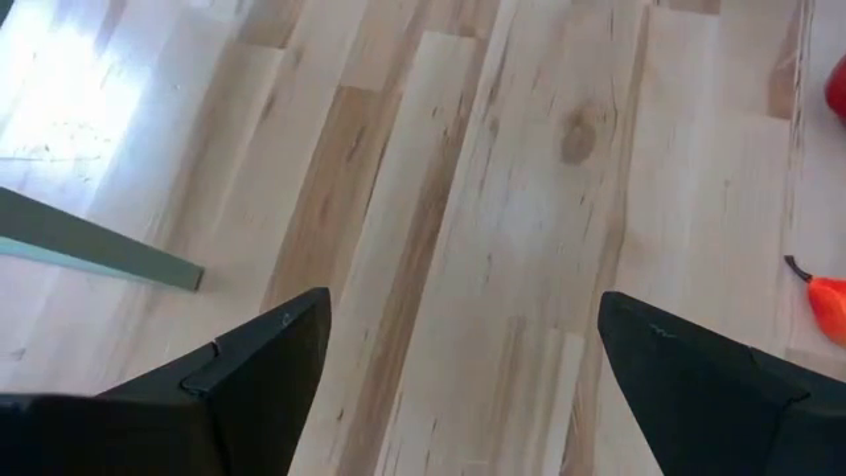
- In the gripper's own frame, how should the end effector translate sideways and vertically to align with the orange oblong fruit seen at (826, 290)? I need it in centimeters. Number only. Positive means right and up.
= 18.3, -3.6
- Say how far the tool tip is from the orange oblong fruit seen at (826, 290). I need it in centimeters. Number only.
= 20.6
